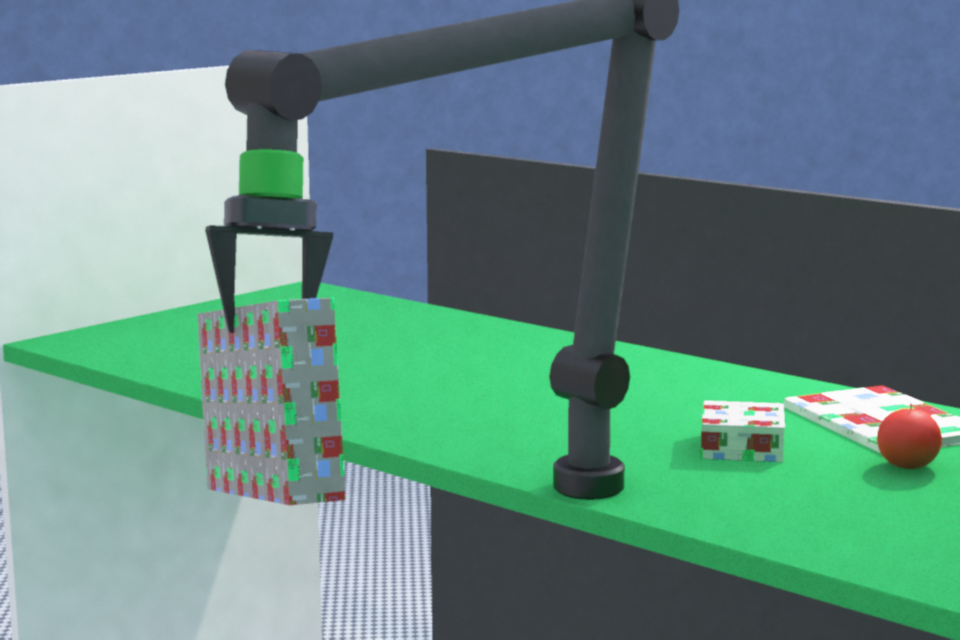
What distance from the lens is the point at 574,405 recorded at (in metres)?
2.073

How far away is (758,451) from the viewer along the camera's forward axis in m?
2.215

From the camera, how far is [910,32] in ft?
18.323

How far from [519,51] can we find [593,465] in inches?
20.29

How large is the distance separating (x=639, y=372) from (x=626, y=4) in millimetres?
801

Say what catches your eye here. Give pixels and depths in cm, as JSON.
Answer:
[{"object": "book", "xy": [867, 413], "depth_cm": 238.1}]

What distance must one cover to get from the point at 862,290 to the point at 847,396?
20.06 inches

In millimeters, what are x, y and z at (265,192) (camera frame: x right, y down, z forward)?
(-211, -126, 1690)

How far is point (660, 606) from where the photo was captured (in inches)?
132.20

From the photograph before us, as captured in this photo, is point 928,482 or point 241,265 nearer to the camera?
point 928,482

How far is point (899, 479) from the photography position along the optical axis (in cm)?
214.5

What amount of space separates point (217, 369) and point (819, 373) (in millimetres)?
1522

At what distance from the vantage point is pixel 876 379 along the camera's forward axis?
9.661ft

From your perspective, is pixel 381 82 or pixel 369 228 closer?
pixel 381 82

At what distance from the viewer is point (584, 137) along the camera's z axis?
547.8 cm

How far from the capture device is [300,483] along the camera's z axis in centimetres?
157.1

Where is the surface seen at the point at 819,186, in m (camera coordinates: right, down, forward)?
(1.118, -0.440, 5.651)
